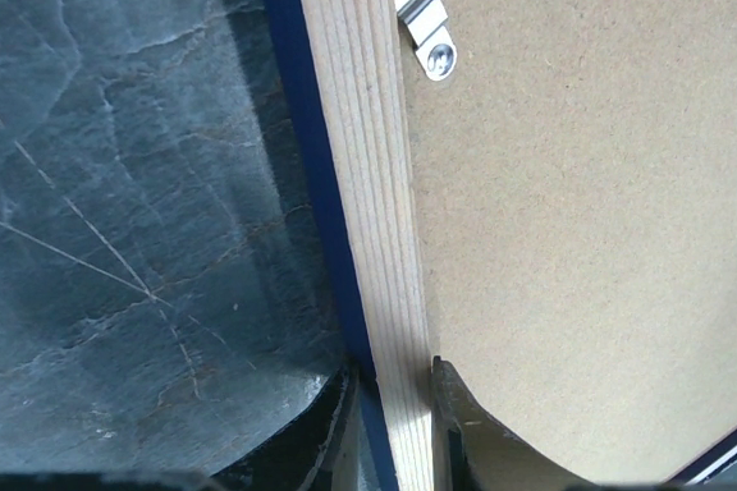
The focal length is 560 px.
The small metal clip seen at (420,19) within 20 centimeters of the fingers' ends? Yes or no? Yes.
